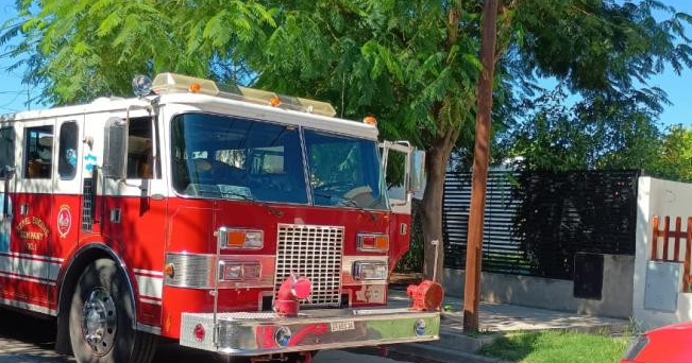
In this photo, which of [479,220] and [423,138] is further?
[423,138]

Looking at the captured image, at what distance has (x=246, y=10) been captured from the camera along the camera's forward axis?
32.9 ft

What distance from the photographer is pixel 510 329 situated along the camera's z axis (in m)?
11.6

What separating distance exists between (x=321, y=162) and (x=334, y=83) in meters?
3.24

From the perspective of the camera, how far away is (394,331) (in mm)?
7563

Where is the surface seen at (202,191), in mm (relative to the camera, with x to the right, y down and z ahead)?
(-1210, 85, 7015)

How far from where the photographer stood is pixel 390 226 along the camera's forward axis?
8.59m

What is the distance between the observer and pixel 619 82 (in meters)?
15.8

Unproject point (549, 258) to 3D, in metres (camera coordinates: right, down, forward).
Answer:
(3.60, 1.37, 15.03)

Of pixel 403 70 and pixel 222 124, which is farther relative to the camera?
pixel 403 70

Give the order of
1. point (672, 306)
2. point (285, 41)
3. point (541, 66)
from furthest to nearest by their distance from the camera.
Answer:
point (541, 66)
point (672, 306)
point (285, 41)

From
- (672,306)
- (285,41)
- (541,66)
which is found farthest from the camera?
(541,66)

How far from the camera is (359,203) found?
8.17 metres

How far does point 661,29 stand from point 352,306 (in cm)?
914

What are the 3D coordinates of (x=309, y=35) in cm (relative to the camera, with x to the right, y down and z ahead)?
(-45, -182, 1043)

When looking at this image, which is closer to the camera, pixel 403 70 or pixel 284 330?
pixel 284 330

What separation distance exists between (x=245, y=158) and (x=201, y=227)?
0.83 m

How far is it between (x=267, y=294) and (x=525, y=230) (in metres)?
9.21

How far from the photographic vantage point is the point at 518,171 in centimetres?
1582

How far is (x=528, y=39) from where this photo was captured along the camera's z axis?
14.1 metres

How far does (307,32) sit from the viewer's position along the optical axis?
10.5 m

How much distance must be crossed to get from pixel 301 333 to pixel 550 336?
4.88 metres

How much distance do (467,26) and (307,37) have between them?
12.0 ft
